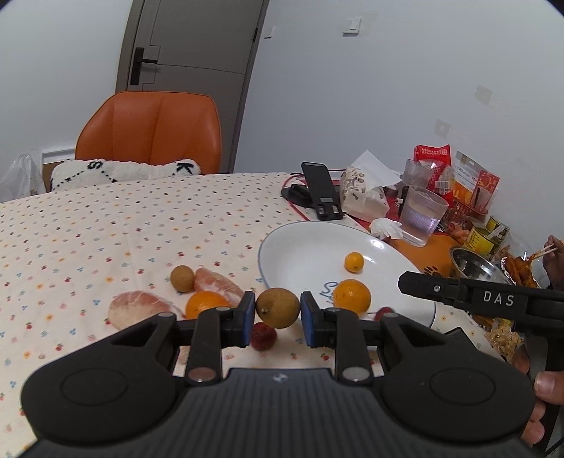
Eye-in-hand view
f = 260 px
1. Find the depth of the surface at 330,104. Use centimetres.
approximately 108.6cm
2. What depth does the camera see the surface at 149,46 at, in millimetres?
approximately 1097mm
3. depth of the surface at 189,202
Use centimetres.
approximately 41.0cm
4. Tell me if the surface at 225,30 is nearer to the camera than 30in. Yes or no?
no
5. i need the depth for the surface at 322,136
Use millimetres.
approximately 1164mm
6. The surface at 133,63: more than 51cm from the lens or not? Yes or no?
yes
